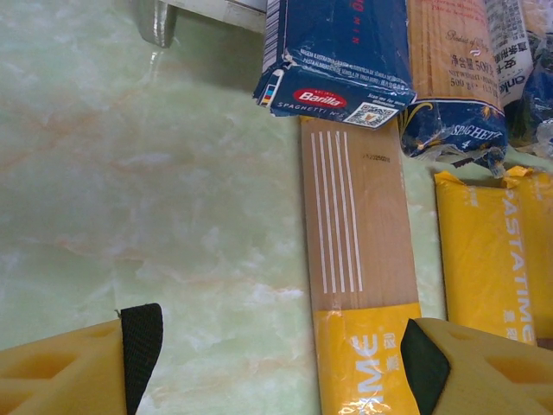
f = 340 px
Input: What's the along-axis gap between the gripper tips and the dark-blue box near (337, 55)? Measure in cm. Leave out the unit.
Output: 9.1
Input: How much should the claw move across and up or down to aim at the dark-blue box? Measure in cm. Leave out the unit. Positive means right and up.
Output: (+2.3, +5.8)
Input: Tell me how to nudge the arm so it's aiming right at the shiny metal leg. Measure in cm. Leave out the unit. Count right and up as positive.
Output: (-7.6, +7.5)
